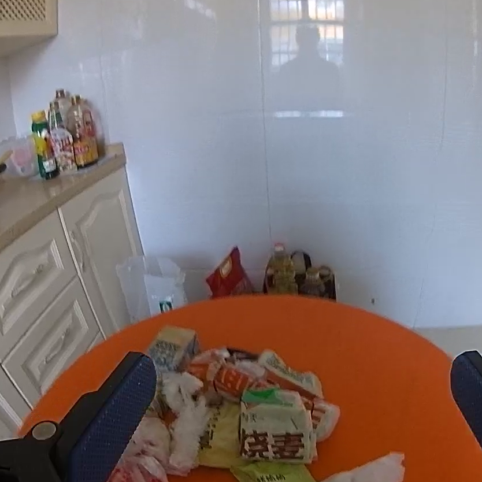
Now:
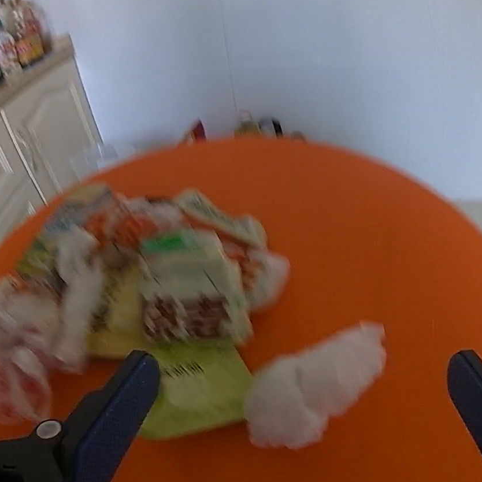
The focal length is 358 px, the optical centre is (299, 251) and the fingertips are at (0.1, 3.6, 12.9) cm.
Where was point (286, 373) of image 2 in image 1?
[345, 480]
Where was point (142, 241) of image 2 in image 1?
[240, 390]
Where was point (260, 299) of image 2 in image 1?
[322, 433]
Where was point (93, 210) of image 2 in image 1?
[188, 354]
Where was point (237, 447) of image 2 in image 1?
out of view
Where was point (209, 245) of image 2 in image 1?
[294, 400]
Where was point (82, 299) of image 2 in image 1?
[192, 425]
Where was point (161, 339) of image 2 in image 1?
[254, 457]
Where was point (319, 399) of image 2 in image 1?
out of view
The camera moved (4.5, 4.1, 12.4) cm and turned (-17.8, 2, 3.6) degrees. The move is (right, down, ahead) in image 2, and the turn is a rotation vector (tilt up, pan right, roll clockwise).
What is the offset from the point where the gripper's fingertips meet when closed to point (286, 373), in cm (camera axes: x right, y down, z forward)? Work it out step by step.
In image 1: (345, 480)
Lens distortion: too large to triangulate
Estimated depth ≈ 17.9 cm
Right of the camera ≈ -0.7 cm
Down from the camera ≈ 6.4 cm
From the fingertips = (right, down, depth) − fingertips = (-0.7, 6.4, 17.9) − (0.1, 3.6, 12.9) = (-0.8, 2.8, 5.0) cm
If I closed now, would that point be between the fingertips? no
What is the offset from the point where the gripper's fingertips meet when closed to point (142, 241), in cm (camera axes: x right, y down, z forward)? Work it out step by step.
In image 1: (240, 390)
Lens distortion: too large to triangulate
Estimated depth ≈ 23.4 cm
Right of the camera ≈ -11.0 cm
Down from the camera ≈ -0.7 cm
From the fingertips = (right, down, depth) − fingertips = (-11.0, -0.7, 23.4) − (0.1, 3.6, 12.9) = (-11.1, -4.3, 10.5) cm
If I closed now, would that point be between the fingertips? no
